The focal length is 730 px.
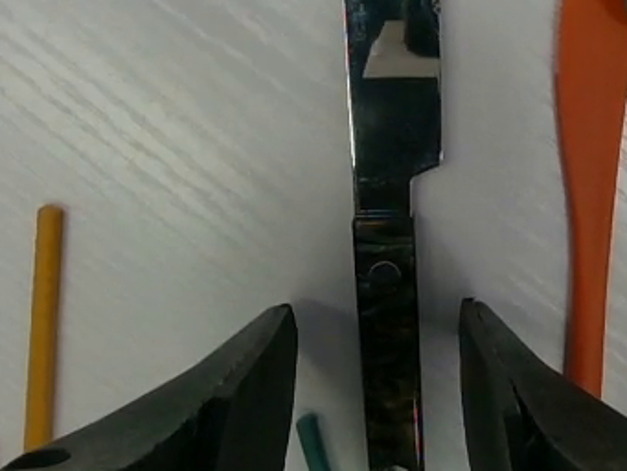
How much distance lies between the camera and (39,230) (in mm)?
155

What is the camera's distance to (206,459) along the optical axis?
0.083m

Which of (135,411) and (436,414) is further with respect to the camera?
(436,414)

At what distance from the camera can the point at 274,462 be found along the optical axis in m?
0.121

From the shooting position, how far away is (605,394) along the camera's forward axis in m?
0.146

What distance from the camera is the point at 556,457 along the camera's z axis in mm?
69

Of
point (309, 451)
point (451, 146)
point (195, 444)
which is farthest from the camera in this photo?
point (309, 451)

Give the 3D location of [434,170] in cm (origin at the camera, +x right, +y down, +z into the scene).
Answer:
(2.3, -1.2, 13.7)

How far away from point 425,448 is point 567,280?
49mm

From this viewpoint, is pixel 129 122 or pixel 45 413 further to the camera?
pixel 45 413

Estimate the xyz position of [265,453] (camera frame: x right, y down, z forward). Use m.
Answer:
(-0.007, 0.033, 0.113)

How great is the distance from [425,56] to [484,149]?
0.021 m

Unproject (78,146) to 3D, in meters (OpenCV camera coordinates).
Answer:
(-0.046, -0.018, 0.149)

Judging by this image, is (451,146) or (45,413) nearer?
(451,146)

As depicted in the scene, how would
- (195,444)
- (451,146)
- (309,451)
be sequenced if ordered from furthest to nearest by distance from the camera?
(309,451), (451,146), (195,444)

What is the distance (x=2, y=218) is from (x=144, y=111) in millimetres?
39

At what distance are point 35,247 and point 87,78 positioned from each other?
0.122 ft

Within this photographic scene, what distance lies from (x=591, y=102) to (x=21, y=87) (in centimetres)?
10.8

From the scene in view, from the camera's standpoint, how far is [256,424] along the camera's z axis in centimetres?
10.7

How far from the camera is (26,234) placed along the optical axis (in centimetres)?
15.7

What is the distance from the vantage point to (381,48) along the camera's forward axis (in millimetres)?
129

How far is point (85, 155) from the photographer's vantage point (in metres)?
0.149

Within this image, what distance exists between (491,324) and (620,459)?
0.057 meters
